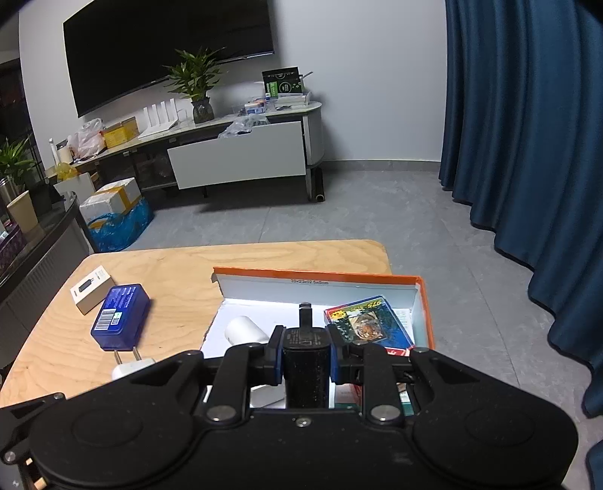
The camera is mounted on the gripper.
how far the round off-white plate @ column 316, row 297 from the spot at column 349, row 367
I can't tell, because I don't see any round off-white plate.
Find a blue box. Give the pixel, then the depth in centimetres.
column 121, row 320, 26.3 centimetres
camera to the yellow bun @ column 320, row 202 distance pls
I can't answer that: there isn't a yellow bun in the photo.
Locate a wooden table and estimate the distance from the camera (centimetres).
column 181, row 271, 36.6 centimetres
